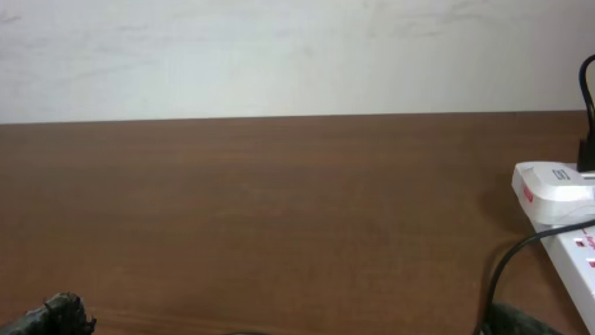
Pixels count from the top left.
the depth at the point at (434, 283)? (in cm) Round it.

about 32 centimeters

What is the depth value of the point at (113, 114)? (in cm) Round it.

about 68 centimeters

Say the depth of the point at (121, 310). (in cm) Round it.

about 32 centimeters

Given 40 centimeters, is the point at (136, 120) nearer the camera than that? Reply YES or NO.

NO

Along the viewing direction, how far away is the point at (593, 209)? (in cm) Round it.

about 32 centimeters

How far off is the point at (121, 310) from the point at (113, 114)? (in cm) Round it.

about 44 centimeters

